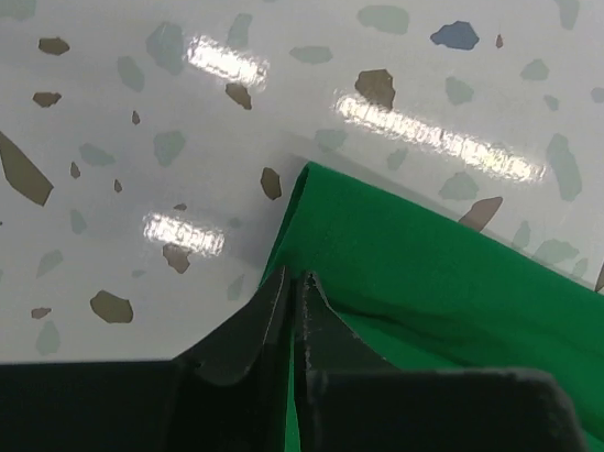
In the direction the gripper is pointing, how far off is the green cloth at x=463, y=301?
0.015 m
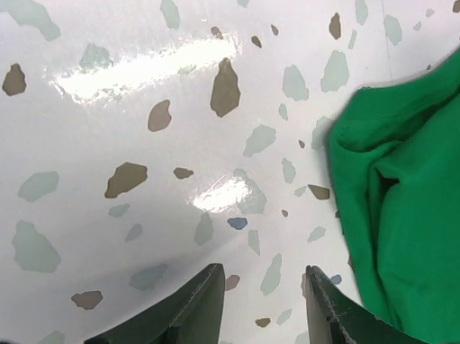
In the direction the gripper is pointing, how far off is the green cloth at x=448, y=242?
0.074 m
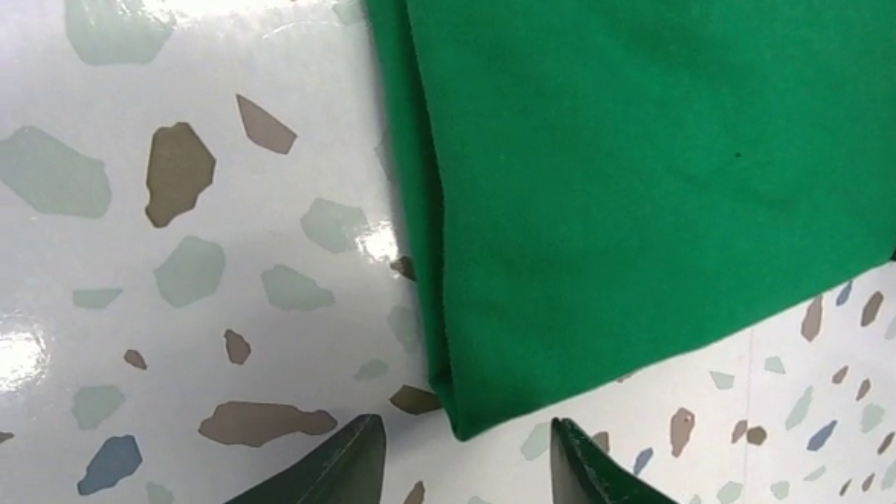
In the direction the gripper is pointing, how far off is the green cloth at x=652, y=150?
0.055 m
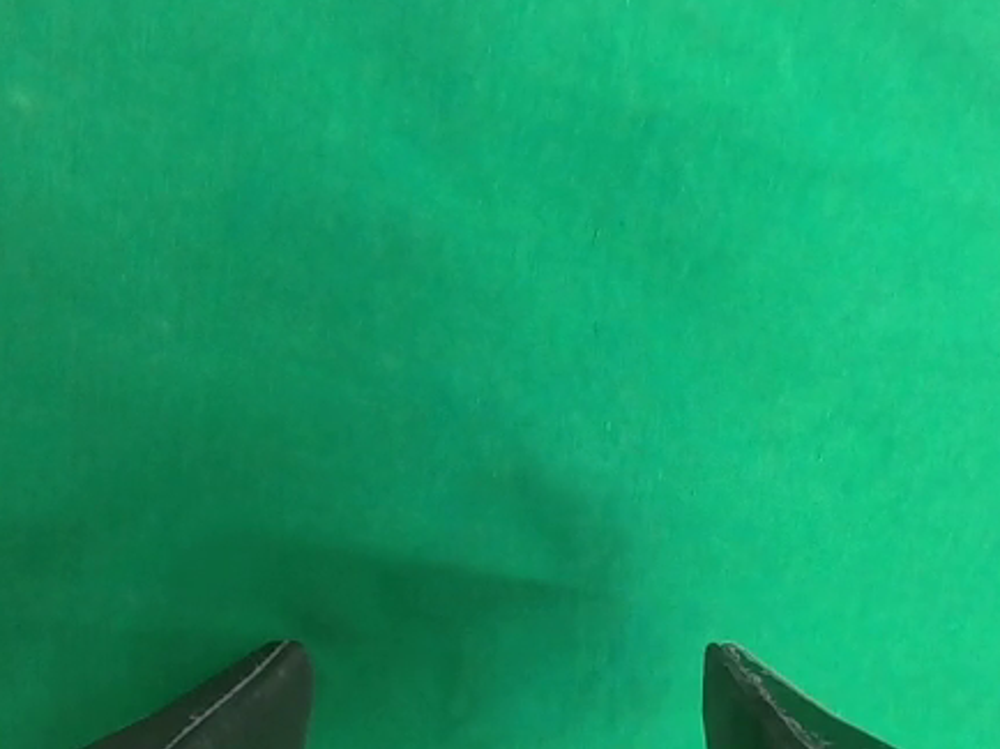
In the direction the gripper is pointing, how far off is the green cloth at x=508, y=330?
0.046 m
